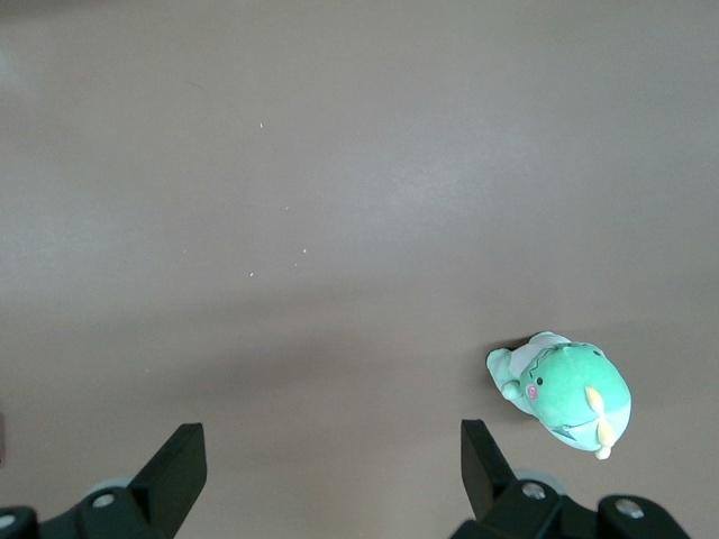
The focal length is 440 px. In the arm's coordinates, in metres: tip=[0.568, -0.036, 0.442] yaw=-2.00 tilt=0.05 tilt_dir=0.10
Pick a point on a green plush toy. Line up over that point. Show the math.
Green plush toy: pixel (560, 381)
Going straight down, the gripper lands at: (358, 290)
Offset right in the image: about 0.209 m
Offset up in the image: about -0.077 m
Image right, in the arm's axes = (cos(yaw), sin(yaw)) = (cos(-2.00), sin(-2.00)) = (-0.416, -0.909)
Image up, in the arm's axes = (-sin(yaw), cos(yaw)) = (0.909, -0.416)
Move = offset right * image right + offset up * image up = 0.209 * (-0.416, -0.909) + (-0.077) * (0.909, -0.416) = (-0.157, -0.158) m
New position = tip + move = (0.568, -0.036) + (-0.157, -0.158) = (0.411, -0.194) m
Distance to move = sqrt((-0.157)^2 + (-0.158)^2) = 0.223 m
Already lined up (within 0.02 m)? 0.223 >= 0.02, so no
